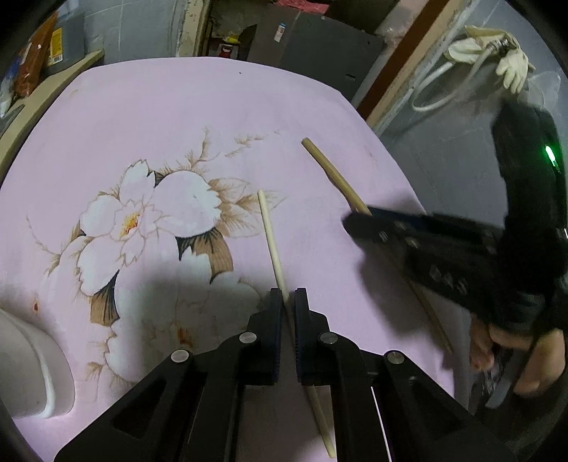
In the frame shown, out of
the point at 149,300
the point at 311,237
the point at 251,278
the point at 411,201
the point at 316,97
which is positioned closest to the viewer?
the point at 149,300

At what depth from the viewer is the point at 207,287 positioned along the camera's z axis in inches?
4.38

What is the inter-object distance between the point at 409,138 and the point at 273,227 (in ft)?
2.85

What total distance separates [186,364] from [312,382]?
4.6cm

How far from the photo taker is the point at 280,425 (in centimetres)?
8.7

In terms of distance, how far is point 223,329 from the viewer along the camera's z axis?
0.10 meters

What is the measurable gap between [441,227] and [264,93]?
235 mm

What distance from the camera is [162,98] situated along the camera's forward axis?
0.16m

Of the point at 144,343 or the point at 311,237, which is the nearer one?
the point at 144,343

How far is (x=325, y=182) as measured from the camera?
17.7cm

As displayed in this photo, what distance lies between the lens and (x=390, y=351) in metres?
0.07

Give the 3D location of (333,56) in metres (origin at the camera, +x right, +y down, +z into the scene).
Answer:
(0.226, -0.850, 0.726)

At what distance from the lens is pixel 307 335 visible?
8.7 cm

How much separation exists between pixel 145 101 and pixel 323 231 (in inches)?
8.58

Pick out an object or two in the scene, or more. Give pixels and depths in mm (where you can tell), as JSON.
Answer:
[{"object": "large white flower", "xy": [149, 220], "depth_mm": 113}, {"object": "pale chopstick", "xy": [270, 234], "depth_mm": 141}, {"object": "white rounded vessel", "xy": [32, 359]}]

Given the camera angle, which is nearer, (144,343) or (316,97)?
(144,343)

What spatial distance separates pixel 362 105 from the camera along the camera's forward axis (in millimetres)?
758

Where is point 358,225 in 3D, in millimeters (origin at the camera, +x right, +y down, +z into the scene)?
(53, -10, 153)
